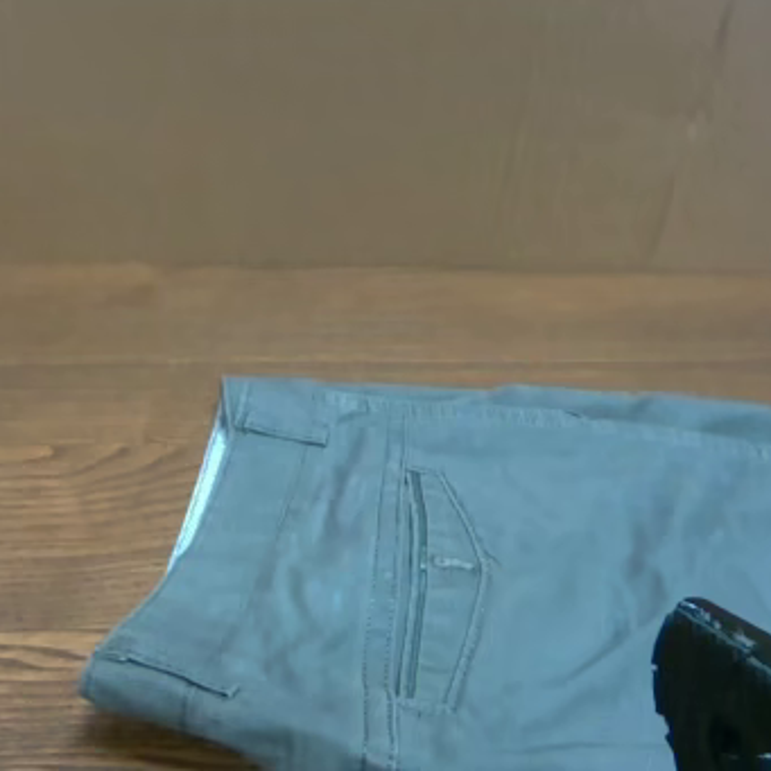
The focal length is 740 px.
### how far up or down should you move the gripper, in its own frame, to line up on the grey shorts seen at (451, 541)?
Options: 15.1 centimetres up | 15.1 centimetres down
15.1 centimetres down

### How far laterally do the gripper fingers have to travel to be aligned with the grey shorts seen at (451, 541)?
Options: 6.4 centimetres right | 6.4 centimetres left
6.4 centimetres right

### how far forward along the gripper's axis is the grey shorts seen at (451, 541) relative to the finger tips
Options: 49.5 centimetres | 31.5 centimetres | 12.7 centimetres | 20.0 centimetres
20.0 centimetres

